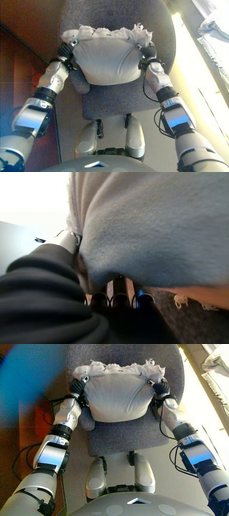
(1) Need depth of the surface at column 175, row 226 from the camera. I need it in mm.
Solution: The z-distance from the camera to the surface at column 175, row 226 is 50 millimeters.
